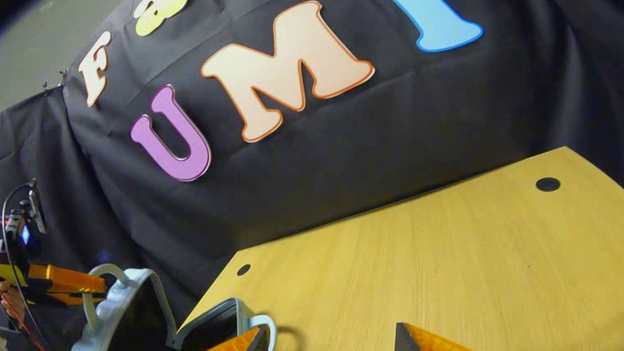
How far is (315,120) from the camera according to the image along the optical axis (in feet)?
2.011

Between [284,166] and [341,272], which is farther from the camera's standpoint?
[284,166]

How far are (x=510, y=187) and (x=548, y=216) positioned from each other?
0.487 feet

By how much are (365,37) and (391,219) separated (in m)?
0.496

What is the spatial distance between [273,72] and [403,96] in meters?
0.306

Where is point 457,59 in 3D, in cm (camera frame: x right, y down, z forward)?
(31.7, -31.9, 48.9)

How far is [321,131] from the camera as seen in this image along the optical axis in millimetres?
619

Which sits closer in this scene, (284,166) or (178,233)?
(284,166)

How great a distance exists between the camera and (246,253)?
83.5cm

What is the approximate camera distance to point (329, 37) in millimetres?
543

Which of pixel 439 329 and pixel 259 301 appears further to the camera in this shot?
pixel 259 301

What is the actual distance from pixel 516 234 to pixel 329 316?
38.1cm

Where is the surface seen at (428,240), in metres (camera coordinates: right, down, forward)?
(0.230, 0.139, 0.474)

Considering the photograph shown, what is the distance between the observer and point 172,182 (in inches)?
30.00

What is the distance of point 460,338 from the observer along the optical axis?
245mm

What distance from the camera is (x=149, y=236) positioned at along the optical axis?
88.3 centimetres

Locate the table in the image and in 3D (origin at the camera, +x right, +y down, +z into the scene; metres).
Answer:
[460, 262], at (0.252, 0.157, 0.376)

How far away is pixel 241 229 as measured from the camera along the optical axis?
0.793 m
